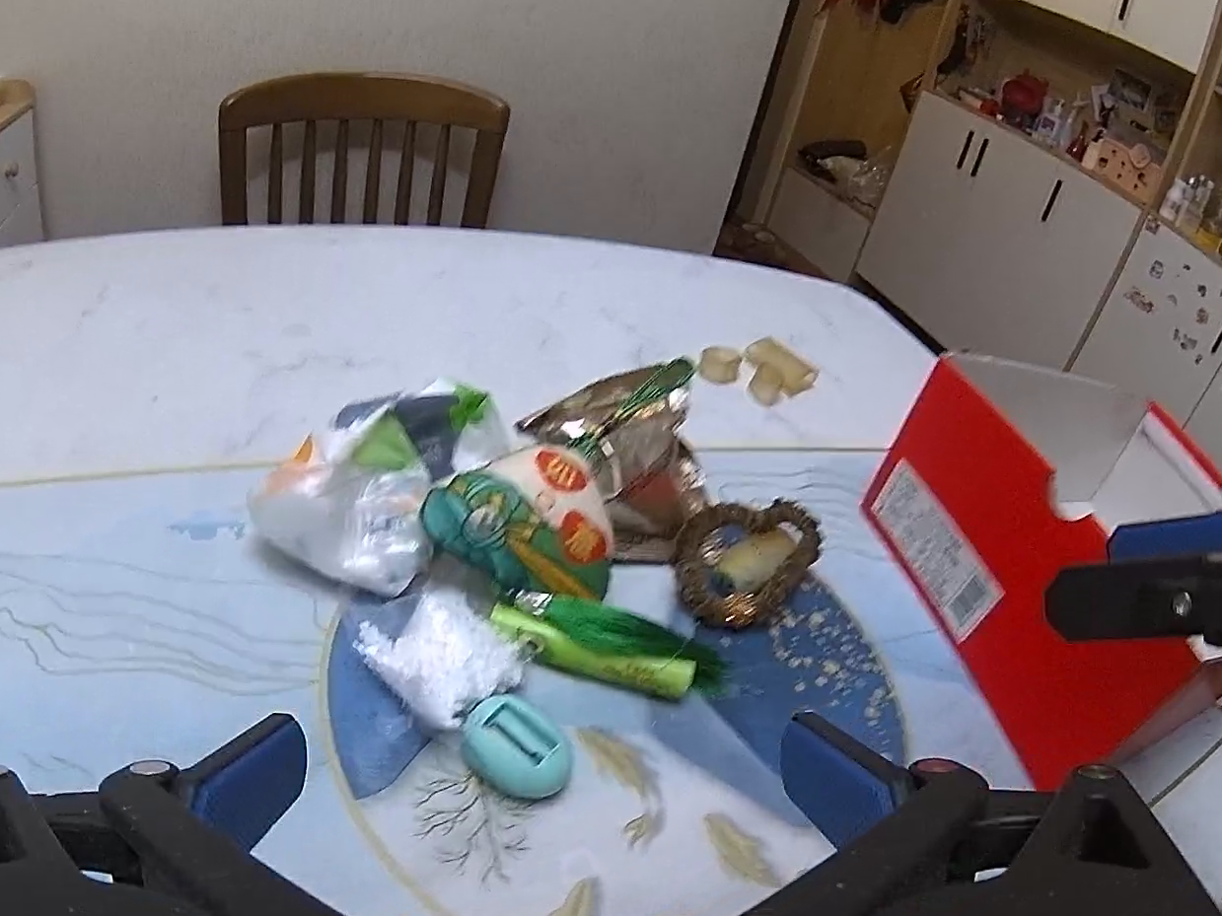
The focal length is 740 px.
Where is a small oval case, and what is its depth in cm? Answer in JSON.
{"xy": [519, 750], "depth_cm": 23.4}
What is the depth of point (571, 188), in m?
1.240
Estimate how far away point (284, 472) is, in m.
0.271
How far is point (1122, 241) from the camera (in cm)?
143.3
